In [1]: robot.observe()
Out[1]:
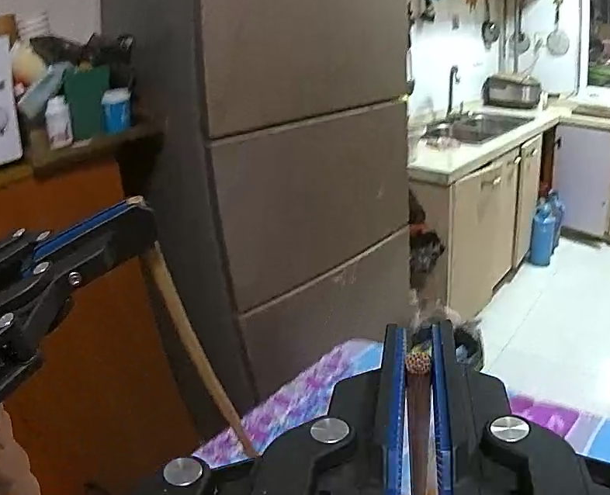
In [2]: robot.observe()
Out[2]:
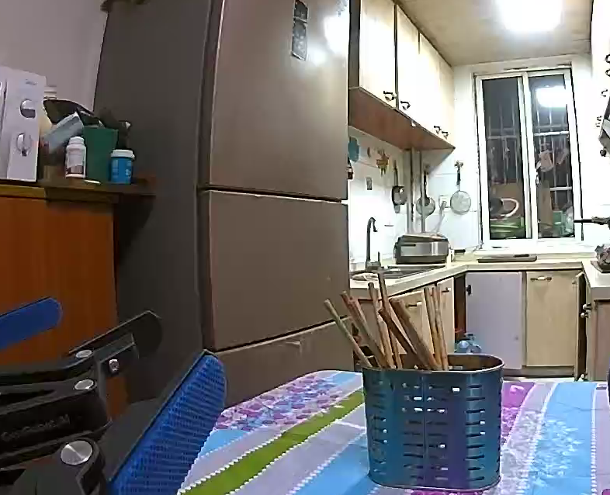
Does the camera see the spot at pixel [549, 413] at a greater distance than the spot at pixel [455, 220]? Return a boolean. false
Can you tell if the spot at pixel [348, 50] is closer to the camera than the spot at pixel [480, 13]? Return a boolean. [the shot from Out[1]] true
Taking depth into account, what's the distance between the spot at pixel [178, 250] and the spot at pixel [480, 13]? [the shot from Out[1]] about 2476 mm
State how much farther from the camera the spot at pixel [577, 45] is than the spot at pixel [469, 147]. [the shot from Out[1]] about 723 mm
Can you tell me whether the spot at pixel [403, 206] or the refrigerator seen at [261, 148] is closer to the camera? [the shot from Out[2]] the refrigerator seen at [261, 148]
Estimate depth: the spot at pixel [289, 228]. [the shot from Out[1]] about 973 mm
